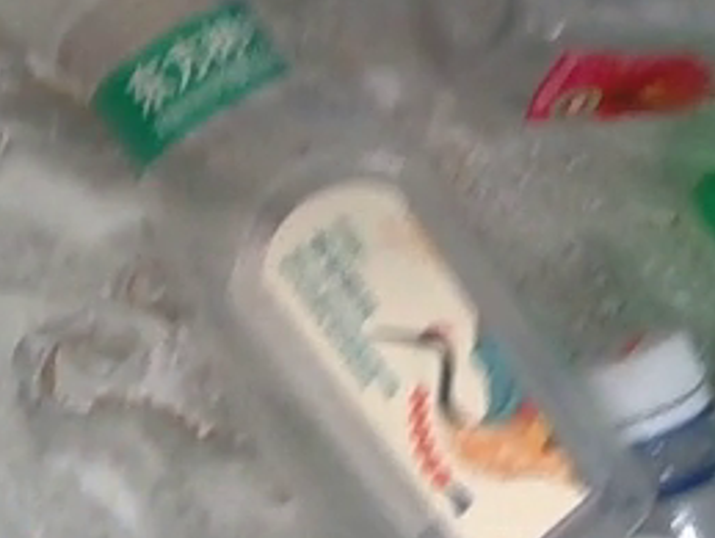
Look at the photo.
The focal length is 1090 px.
Input: Given the crane label seen at (426, 387) and the spot at pixel (603, 393), return the one farther from the camera.
Output: spot at pixel (603, 393)
Input: The spot at pixel (255, 434) or the spot at pixel (357, 448): which one is farther away from the camera?
Output: spot at pixel (255, 434)
Input: Taking depth into account, what's the distance between the spot at pixel (423, 442) and the crane label seen at (426, 387) (millimetres)? Roughly is fine.
Output: 10
Input: Please report the distance between the lens and the spot at pixel (296, 326). Report lengths in millimetres. Roughly is fine.
Output: 199
Input: dist the spot at pixel (20, 92) to the spot at pixel (255, 434) (millimetres)? Roughly is fine.
Output: 95
Input: How far is the spot at pixel (603, 393) to the spot at pixel (357, 448) (millimetres)? Roughly is fine.
Output: 67
Input: So how far away from us is the spot at pixel (205, 453) in this picture (millimetres)? Roughly is fine.
Output: 251
Input: Find the depth of the spot at pixel (20, 92). Report lengths in millimetres. Roughly is fine.
Output: 246
